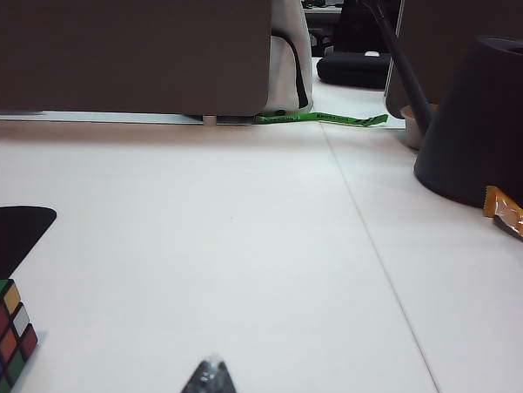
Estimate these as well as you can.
Estimate the straight-line distance from the gripper tips to the cube.
20.8 cm
